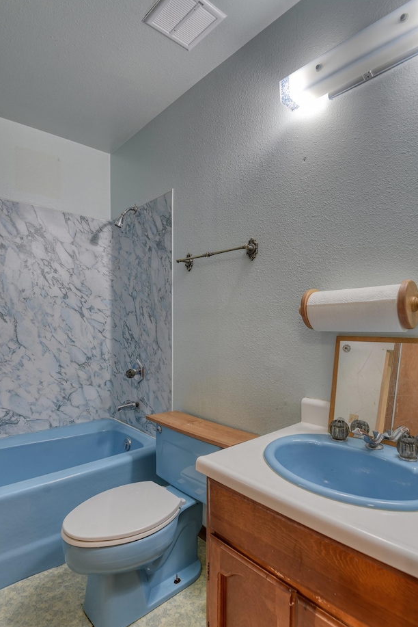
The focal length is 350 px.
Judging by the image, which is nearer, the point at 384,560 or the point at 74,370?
the point at 384,560

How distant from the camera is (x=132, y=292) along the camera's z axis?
8.24 ft

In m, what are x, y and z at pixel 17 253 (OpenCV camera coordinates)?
(-1.28, -0.40, 2.33)

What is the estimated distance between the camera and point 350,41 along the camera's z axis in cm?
113

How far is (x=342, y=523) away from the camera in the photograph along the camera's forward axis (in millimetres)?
670

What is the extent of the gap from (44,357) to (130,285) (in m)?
0.78

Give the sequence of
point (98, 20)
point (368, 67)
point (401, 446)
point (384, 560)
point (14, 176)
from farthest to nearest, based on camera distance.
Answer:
point (14, 176) → point (98, 20) → point (368, 67) → point (401, 446) → point (384, 560)

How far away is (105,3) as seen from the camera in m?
1.44

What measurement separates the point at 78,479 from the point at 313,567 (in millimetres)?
1423

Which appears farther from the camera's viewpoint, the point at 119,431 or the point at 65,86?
the point at 119,431

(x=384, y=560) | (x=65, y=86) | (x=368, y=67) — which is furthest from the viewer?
(x=65, y=86)

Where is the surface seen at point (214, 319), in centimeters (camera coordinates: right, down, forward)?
(3, 3, 180)

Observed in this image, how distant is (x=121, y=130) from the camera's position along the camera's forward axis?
7.88ft

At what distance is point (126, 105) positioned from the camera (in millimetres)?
2127

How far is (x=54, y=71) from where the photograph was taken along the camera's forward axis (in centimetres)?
184

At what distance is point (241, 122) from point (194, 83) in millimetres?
506

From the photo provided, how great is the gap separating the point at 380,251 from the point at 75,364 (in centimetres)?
218

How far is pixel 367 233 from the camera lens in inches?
46.8

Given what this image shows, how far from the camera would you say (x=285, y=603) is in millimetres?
786

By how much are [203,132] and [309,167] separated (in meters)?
0.76

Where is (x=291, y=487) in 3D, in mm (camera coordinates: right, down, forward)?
(195, 407, 817)

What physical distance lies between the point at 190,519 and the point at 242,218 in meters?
1.44

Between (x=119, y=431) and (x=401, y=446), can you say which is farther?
(x=119, y=431)
